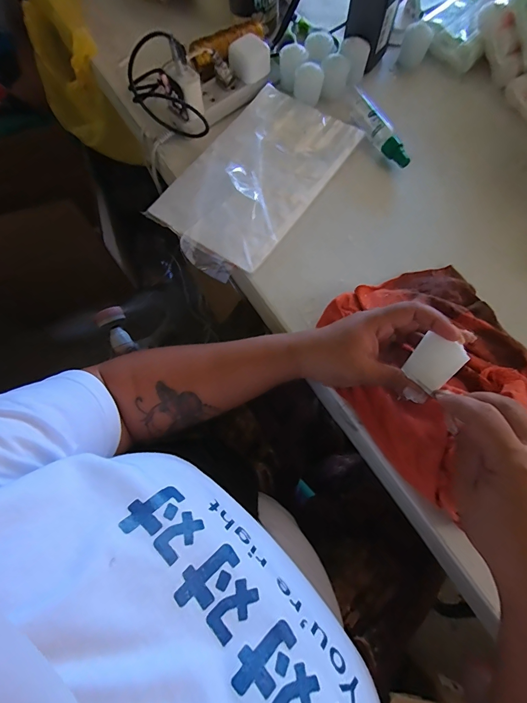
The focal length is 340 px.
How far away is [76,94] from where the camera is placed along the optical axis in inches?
23.33

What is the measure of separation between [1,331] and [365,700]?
56.38 inches

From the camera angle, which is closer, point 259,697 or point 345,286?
point 259,697

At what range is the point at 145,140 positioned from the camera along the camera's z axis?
477 millimetres

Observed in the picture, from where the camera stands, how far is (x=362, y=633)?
374 millimetres

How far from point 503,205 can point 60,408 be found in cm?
55.2

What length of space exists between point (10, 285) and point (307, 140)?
43.33 inches

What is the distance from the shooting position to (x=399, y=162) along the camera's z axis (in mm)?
440

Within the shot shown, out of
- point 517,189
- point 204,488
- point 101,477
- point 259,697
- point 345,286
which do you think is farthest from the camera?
point 517,189

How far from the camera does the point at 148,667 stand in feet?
0.534

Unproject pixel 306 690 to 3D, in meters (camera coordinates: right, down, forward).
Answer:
(0.023, 0.182, 0.184)

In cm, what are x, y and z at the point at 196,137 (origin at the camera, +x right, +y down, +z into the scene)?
(-8.9, -28.5, 45.6)

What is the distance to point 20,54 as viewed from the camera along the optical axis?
75.7cm

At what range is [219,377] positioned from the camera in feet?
1.041

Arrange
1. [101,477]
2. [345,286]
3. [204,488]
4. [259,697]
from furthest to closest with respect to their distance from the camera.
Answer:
[345,286], [204,488], [101,477], [259,697]

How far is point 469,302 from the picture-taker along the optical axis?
1.203ft

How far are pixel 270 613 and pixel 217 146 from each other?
0.483 meters

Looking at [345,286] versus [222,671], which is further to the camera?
[345,286]

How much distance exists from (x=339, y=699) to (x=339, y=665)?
1.6 centimetres

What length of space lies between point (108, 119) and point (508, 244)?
26.45 inches

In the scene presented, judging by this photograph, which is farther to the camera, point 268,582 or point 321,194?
point 321,194

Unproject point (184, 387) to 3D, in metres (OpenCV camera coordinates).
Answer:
(-0.074, 0.033, 0.322)

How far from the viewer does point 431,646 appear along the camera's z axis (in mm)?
686
